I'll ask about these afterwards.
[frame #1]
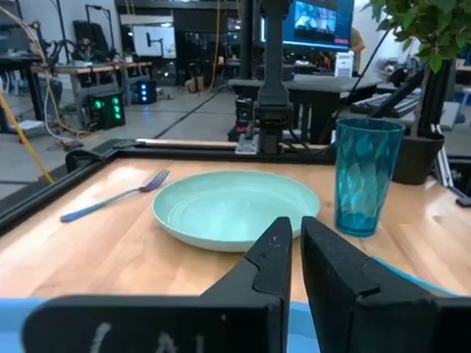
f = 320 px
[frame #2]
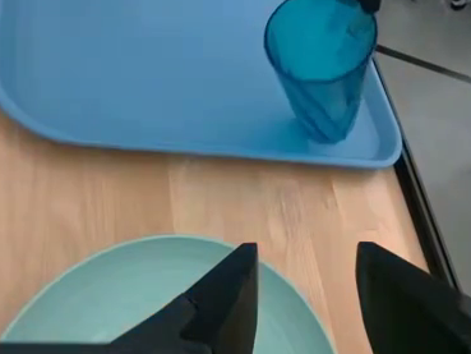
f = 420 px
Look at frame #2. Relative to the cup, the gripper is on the left.
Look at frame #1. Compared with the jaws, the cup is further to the right in the image.
